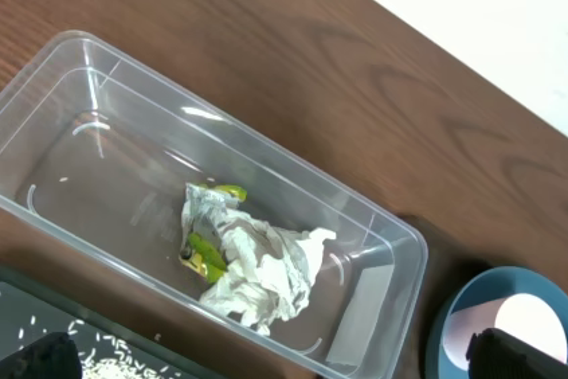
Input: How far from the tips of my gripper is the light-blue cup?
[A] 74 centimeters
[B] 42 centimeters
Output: B
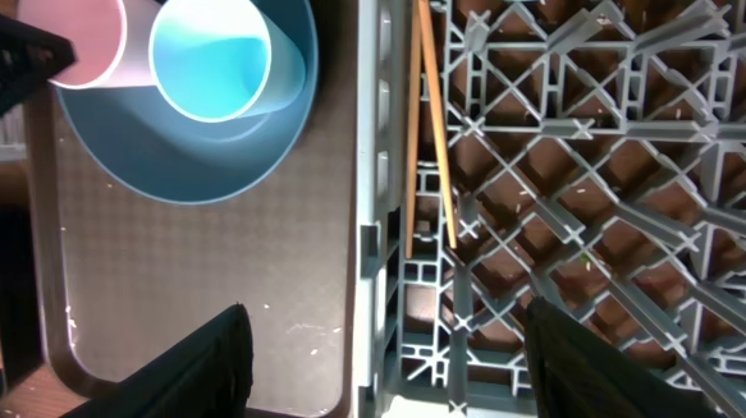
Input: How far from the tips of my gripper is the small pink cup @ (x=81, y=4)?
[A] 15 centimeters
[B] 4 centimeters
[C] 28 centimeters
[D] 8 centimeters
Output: C
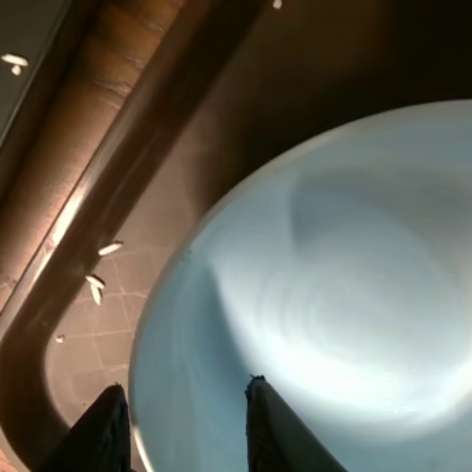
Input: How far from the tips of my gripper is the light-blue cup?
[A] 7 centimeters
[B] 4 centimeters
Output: A
